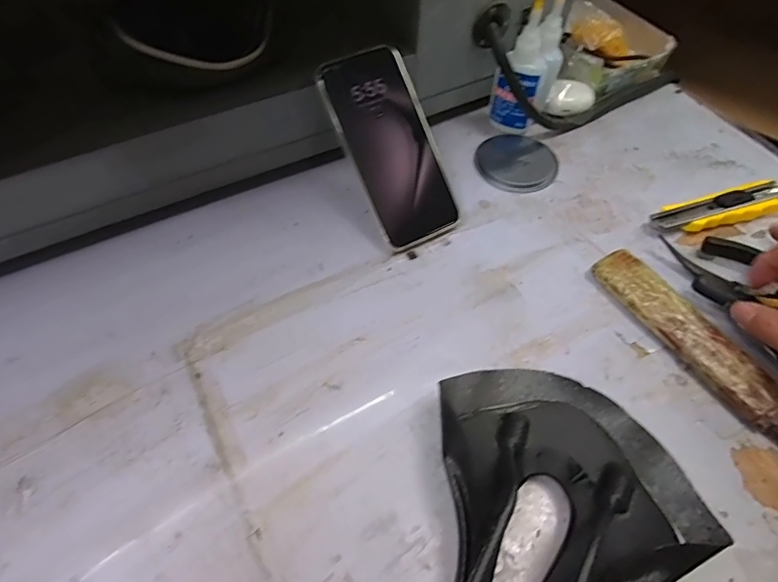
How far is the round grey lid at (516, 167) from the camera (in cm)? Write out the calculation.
Edges: (474, 164), (559, 164)
True size across the line of sight ≈ 8.6 cm
Apparent size = 559 − 474 = 85 px
Focal length ≈ 470 px
Distance from the camera = focal length × true size / apparent size = 470 × 8.6 / 85 = 47.6 cm
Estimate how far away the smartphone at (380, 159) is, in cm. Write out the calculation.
Edges: (352, 54), (430, 239)
True size across the line of sight ≈ 17.1 cm
Apparent size = √((430 − 352)² + (239 − 54)²) = 201 px
Distance from the camera = focal length × true size / apparent size = 470 × 17.1 / 201 = 40.0 cm
